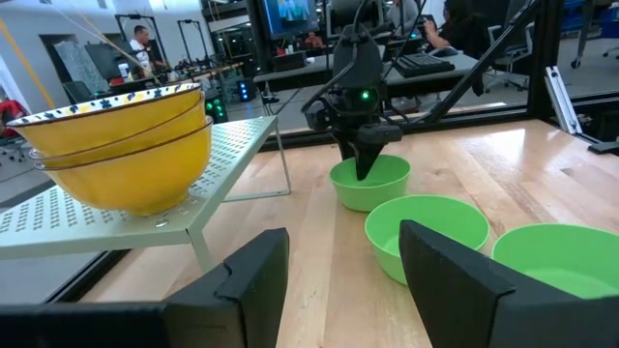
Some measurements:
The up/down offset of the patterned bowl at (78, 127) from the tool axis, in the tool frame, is 23 mm up.
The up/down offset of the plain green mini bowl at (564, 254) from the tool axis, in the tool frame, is 106 mm down.
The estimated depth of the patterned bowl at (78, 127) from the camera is 173 mm.
